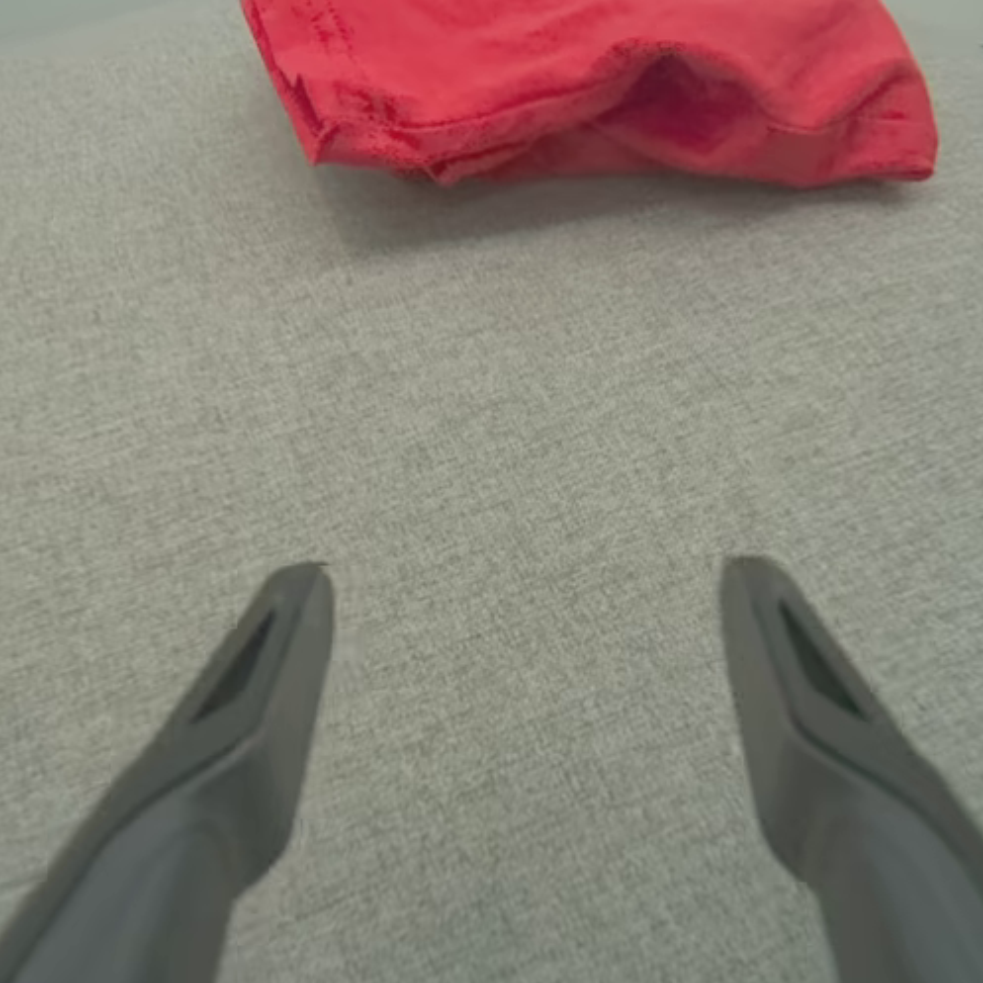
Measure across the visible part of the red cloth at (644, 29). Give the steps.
Actual size ~ 16.1 cm
Endpoints: (251, 25), (898, 32)
Apparent size = sqrt((898 - 251)**2 + (32 - 25)**2) = 647 px
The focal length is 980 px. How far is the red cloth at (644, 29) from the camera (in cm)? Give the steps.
Distance = focal length * actual size / apparent size = 980 * 16.1 / 647 = 24.4 cm
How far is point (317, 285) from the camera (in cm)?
23.5
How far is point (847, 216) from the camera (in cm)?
24.2
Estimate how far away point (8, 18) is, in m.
0.667
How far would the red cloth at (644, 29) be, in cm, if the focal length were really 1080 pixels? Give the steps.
Distance = focal length * actual size / apparent size = 1080 * 16.1 / 647 = 26.9 cm
